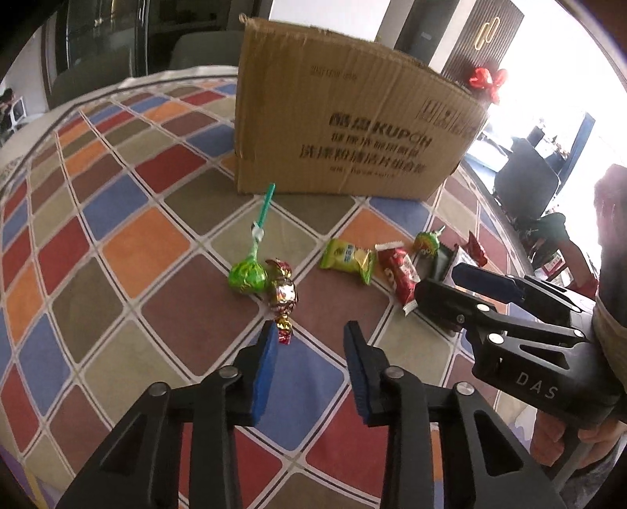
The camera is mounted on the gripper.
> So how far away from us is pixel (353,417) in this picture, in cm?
14 centimetres.
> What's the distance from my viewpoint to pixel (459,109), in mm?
I'd say 146 millimetres.
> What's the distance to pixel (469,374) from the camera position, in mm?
Looks like 169 millimetres.
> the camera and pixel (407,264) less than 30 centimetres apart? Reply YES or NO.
YES
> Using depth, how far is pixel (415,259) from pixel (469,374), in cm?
Roughly 13 centimetres.
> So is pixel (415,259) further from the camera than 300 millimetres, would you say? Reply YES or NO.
NO
